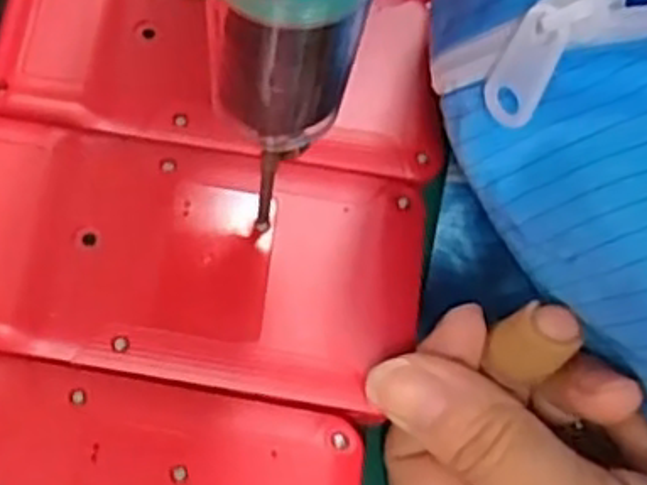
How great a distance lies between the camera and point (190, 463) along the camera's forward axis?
0.711 feet

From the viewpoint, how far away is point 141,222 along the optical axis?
0.783ft

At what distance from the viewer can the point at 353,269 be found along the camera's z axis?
24.8 centimetres

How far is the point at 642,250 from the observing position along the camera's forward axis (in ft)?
0.651

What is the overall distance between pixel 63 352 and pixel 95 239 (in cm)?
2.9

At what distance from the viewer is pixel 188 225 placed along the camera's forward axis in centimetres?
24.0

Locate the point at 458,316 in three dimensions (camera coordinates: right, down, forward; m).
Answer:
(0.029, 0.017, 0.231)

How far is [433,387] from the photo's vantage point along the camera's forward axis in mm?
224

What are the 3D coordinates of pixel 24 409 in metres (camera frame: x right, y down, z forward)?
(-0.067, 0.038, 0.216)

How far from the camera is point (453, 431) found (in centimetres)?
22.3

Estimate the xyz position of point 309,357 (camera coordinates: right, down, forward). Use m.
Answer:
(-0.004, 0.027, 0.236)

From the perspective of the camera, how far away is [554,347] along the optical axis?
0.728 ft

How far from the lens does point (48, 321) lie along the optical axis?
0.225 m
